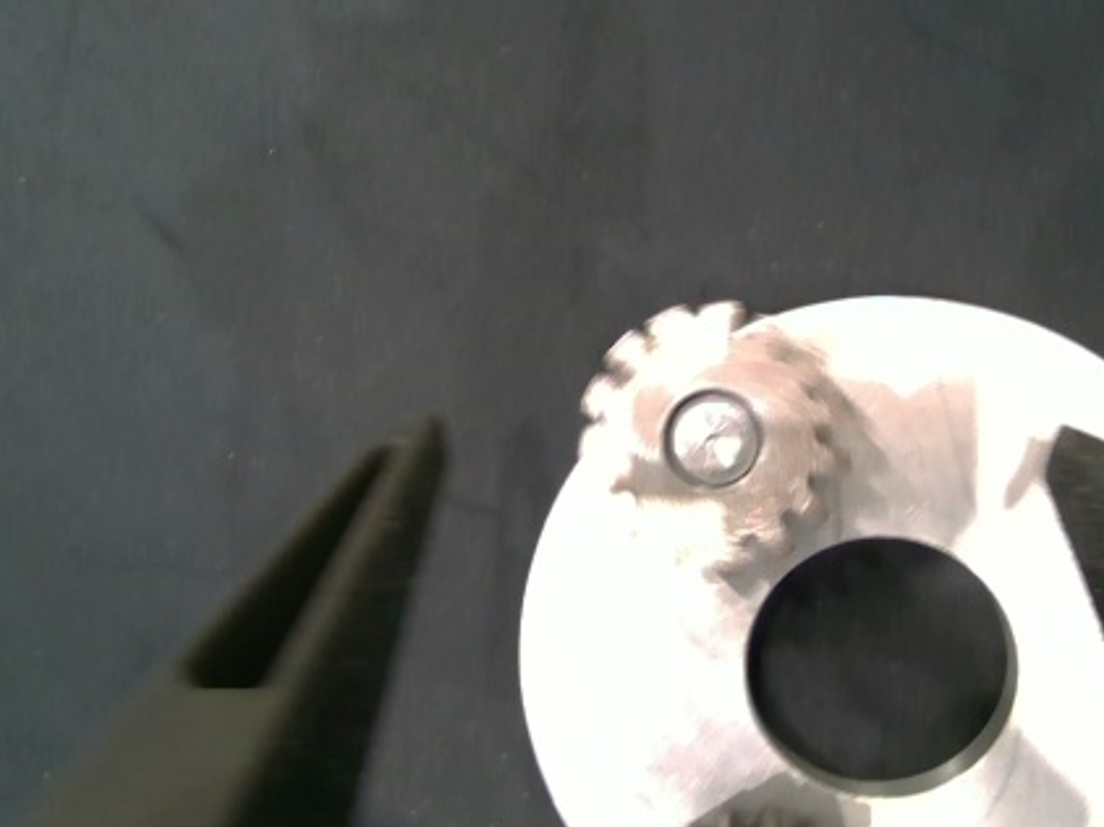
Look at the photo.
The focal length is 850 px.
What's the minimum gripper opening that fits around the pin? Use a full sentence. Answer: Measured across, the pin comes to 0.016 meters.
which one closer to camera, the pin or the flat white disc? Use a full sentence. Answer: Weighing the pin against the flat white disc for camera distance, the nearer is the pin.
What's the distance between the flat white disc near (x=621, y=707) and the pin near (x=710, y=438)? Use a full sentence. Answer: The 3D distance between the flat white disc and the pin comes to 0.058 meters.
